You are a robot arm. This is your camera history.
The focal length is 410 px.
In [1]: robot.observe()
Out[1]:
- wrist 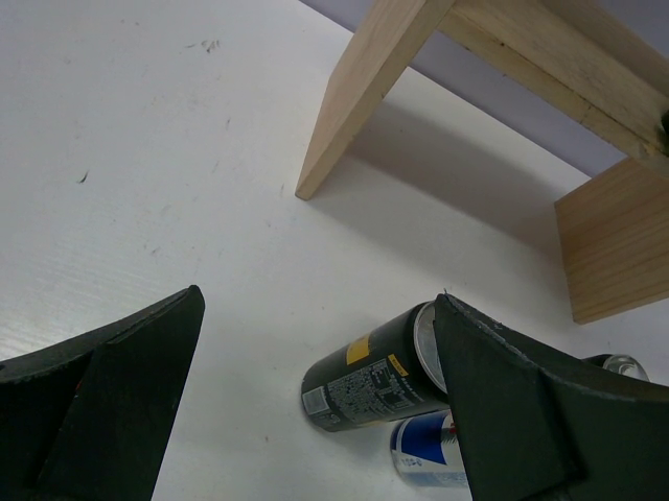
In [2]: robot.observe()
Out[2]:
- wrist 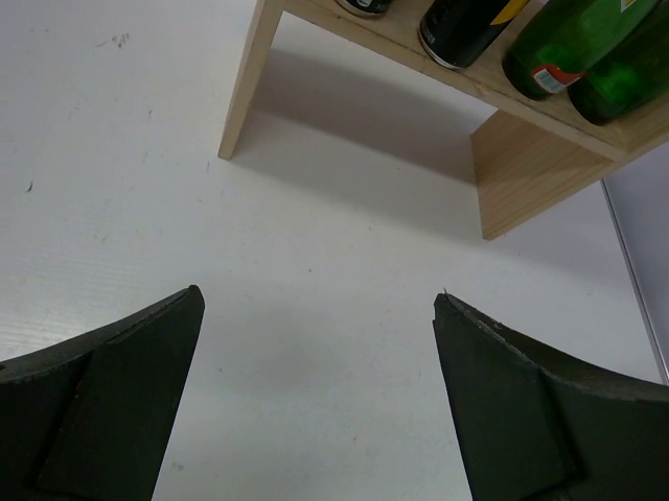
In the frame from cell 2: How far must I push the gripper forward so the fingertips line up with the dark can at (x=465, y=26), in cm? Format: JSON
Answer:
{"estimate_cm": 24.5}
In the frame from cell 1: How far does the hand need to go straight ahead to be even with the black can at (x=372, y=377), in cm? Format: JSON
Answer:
{"estimate_cm": 1.2}
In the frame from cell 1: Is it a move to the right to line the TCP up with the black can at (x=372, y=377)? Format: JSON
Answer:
{"estimate": true}
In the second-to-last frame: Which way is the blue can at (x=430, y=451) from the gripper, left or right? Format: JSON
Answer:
{"estimate": "right"}
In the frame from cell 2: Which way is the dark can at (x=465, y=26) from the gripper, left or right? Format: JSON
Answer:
{"estimate": "right"}
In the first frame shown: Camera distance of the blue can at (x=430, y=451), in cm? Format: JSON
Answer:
{"estimate_cm": 28.5}
